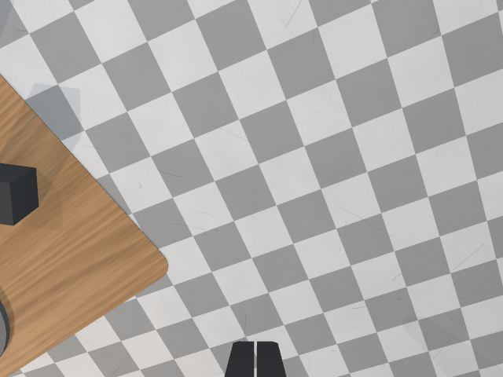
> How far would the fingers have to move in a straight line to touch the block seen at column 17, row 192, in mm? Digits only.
161
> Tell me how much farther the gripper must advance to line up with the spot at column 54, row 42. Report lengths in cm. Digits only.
12.3
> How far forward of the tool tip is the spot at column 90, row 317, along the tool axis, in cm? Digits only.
12.2
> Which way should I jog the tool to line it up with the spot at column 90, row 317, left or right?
left
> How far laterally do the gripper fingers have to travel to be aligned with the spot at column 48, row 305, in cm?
left: 13.1
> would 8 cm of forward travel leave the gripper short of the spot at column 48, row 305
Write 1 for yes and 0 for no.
1
